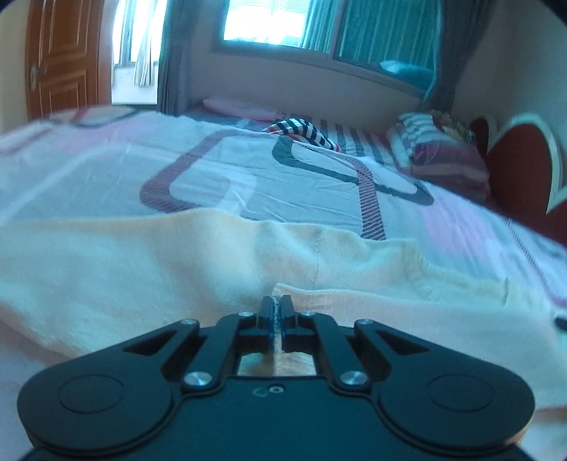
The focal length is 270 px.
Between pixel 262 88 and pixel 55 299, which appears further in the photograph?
pixel 262 88

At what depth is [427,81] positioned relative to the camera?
1.495 meters

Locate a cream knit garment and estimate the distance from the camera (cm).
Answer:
(142, 270), 16.5 cm

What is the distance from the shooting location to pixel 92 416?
0.038 meters

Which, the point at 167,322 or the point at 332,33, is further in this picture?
the point at 332,33

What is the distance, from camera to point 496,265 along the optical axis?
247 mm

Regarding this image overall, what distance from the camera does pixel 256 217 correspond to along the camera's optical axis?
0.237 m

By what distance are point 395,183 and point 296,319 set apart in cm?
32.1

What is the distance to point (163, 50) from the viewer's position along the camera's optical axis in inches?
54.67

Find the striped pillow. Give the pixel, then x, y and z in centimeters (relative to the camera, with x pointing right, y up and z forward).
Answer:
(443, 160), at (80.8, 39.4, 105.9)

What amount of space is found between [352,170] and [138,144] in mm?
307

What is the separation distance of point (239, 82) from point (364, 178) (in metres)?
1.634

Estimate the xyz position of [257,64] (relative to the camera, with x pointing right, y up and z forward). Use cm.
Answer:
(-13.3, 119.4, 149.2)

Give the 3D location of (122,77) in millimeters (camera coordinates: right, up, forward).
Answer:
(-2247, 2365, 2781)

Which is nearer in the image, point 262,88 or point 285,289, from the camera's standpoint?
point 285,289

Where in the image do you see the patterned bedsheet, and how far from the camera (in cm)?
(319, 177), 31.8 cm

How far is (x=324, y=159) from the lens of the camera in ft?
1.203

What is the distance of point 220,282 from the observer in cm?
16.2

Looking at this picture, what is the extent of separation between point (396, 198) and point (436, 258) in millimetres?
109

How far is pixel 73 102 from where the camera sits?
148.8 centimetres
